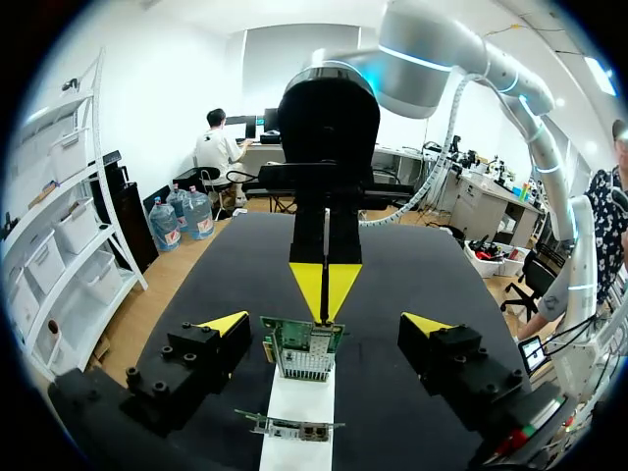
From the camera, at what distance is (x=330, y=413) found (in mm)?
186

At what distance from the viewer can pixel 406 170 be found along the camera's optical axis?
246.4 cm

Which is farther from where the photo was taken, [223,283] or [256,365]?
[223,283]

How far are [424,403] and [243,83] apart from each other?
3488mm

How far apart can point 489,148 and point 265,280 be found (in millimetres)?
3658

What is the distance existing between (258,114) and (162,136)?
145.5cm

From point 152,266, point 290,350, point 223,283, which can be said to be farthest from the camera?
point 152,266

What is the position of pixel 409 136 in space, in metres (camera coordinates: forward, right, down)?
(2.492, 1.220, -1.465)

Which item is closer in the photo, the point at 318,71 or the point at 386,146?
the point at 318,71

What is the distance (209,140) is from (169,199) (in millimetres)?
693

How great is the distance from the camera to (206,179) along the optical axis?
1.799 meters

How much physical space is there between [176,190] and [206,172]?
1.233 feet

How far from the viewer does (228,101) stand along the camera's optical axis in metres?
2.369

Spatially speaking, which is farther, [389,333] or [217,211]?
[217,211]

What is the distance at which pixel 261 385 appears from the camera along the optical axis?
21.5 cm

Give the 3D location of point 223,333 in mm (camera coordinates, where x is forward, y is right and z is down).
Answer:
(75, -43, 40)

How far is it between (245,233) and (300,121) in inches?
17.63

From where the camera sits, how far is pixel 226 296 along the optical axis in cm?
33.6

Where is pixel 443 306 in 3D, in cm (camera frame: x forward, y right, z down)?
(34.4, 23.5, 13.1)

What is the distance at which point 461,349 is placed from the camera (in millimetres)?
61

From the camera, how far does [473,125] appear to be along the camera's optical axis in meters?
2.142

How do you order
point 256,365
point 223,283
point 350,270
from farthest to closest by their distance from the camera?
1. point 223,283
2. point 256,365
3. point 350,270

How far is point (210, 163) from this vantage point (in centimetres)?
171.0
